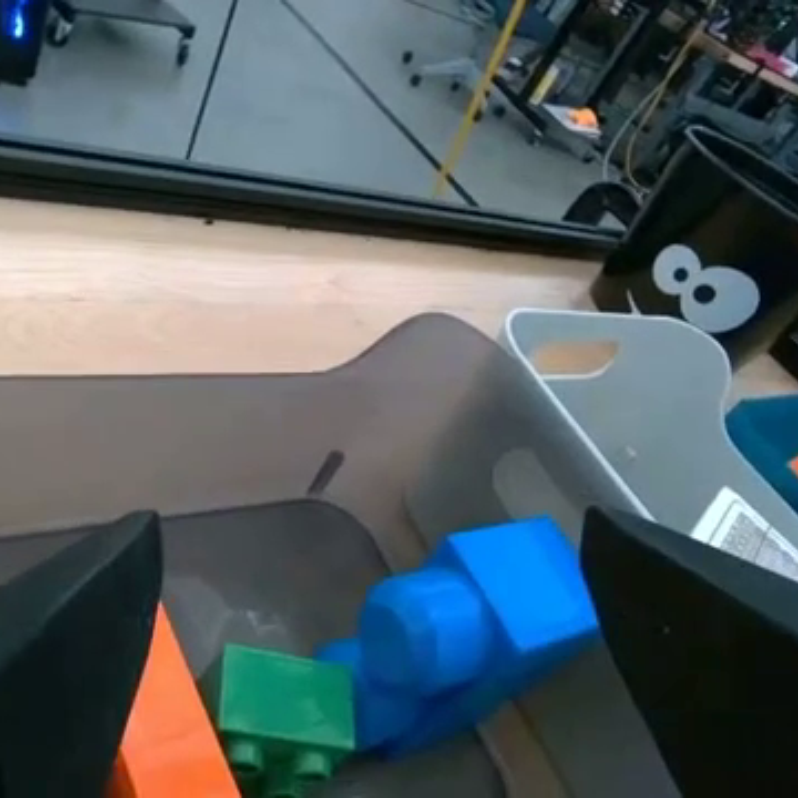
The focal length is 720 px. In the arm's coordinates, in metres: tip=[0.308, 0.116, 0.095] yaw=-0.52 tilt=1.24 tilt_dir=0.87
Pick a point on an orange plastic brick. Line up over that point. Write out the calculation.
Orange plastic brick: at (167, 721)
Going straight down, the gripper lands at: (198, 718)
Gap right in the image ≈ -0.006 m
Gap up in the image ≈ -0.002 m
Image right, in the arm's axes = (cos(yaw), sin(yaw)) = (cos(-0.52), sin(-0.52)) = (0.868, -0.497)
Image up, in the arm's axes = (-sin(yaw), cos(yaw)) = (0.497, 0.868)
Move = gap right × image right + gap up × image up = -0.006 × (0.868, -0.497) + (-0.002) × (0.497, 0.868) = (-0.006, 0.001) m
Target = tip + move = (0.308, 0.116) + (-0.006, 0.001) = (0.302, 0.117) m
Length of the move = √((-0.006)² + 0.001²) = 0.006 m
Lined up to begin with (within 0.02 m)? 0.006 < 0.02, so yes
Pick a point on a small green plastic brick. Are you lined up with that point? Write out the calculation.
Small green plastic brick: at (284, 710)
Going straight down, the gripper lands at: (198, 718)
Gap right in the image ≈ 0.022 m
Gap up in the image ≈ 0.008 m
Image right, in the arm's axes = (cos(yaw), sin(yaw)) = (cos(-0.52), sin(-0.52)) = (0.868, -0.497)
Image up, in the arm's axes = (-sin(yaw), cos(yaw)) = (0.497, 0.868)
Move = gap right × image right + gap up × image up = 0.022 × (0.868, -0.497) + 0.008 × (0.497, 0.868) = (0.023, -0.004) m
Target = tip + move = (0.308, 0.116) + (0.023, -0.004) = (0.331, 0.112) m
Length of the move = √(0.023² + (-0.004)²) = 0.023 m
Lined up (within 0.02 m)? 0.023 ≥ 0.02, so no
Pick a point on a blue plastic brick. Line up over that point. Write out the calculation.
Blue plastic brick: at (475, 621)
Going straight down, the gripper lands at: (198, 718)
Gap right in the image ≈ 0.055 m
Gap up in the image ≈ 0.022 m
Image right, in the arm's axes = (cos(yaw), sin(yaw)) = (cos(-0.52), sin(-0.52)) = (0.868, -0.497)
Image up, in the arm's axes = (-sin(yaw), cos(yaw)) = (0.497, 0.868)
Move = gap right × image right + gap up × image up = 0.055 × (0.868, -0.497) + 0.022 × (0.497, 0.868) = (0.059, -0.008) m
Target = tip + move = (0.308, 0.116) + (0.059, -0.008) = (0.367, 0.108) m
Length of the move = √(0.059² + (-0.008)²) = 0.060 m
Lined up to begin with (within 0.02 m)? 0.060 ≥ 0.02, so no
